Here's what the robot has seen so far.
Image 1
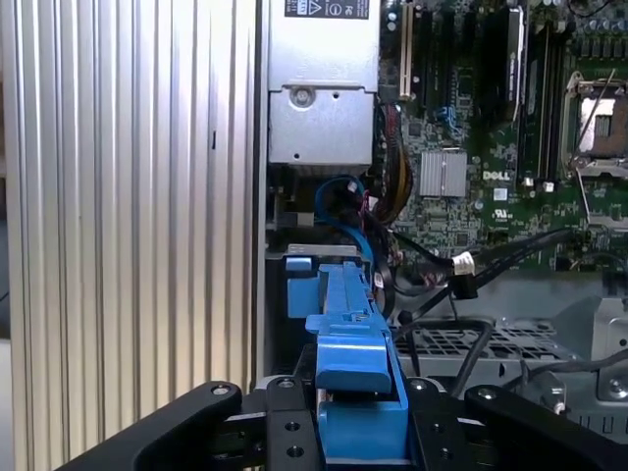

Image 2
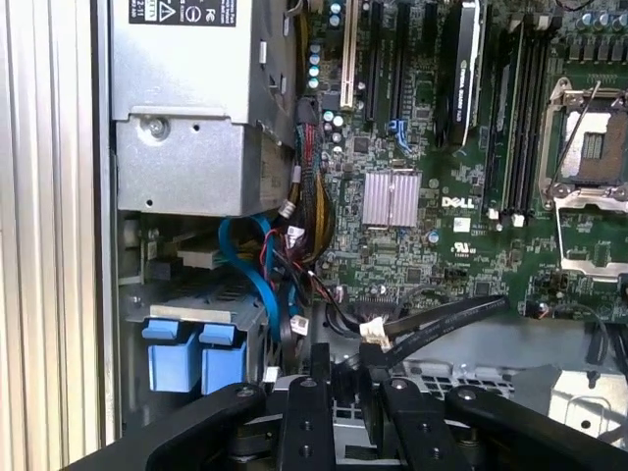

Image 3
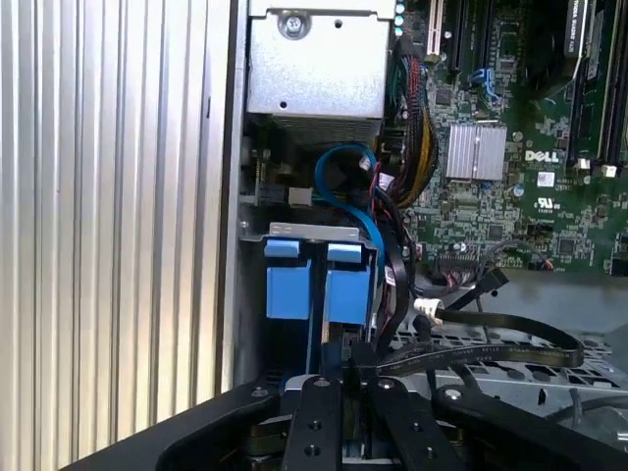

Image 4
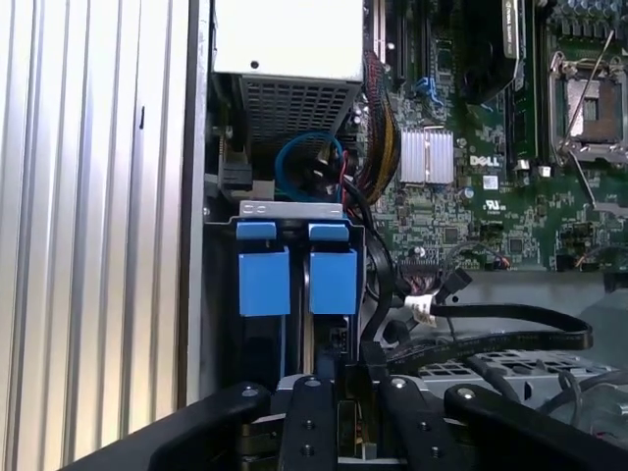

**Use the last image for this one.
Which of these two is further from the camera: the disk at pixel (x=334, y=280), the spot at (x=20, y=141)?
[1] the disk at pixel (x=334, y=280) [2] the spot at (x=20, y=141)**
[2] the spot at (x=20, y=141)

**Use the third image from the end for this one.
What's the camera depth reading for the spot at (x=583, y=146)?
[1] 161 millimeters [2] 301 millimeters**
[2] 301 millimeters

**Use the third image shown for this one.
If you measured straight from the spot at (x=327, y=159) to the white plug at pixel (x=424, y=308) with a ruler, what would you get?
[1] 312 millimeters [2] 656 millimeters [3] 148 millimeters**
[3] 148 millimeters

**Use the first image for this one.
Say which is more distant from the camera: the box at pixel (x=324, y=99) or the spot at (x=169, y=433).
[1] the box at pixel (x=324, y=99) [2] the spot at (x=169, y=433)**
[1] the box at pixel (x=324, y=99)

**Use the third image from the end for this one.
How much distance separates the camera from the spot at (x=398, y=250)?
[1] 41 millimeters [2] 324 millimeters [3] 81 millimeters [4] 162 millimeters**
[2] 324 millimeters

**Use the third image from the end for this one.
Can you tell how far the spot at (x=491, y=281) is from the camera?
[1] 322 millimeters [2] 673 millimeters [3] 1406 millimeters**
[1] 322 millimeters

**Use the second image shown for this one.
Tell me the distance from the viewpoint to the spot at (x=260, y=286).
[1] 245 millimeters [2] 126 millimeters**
[1] 245 millimeters

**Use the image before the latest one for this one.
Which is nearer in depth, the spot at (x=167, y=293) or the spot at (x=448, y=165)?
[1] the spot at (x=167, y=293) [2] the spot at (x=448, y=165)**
[2] the spot at (x=448, y=165)

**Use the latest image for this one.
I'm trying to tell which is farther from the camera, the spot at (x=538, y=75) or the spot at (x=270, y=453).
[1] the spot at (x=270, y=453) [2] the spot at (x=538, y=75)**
[2] the spot at (x=538, y=75)

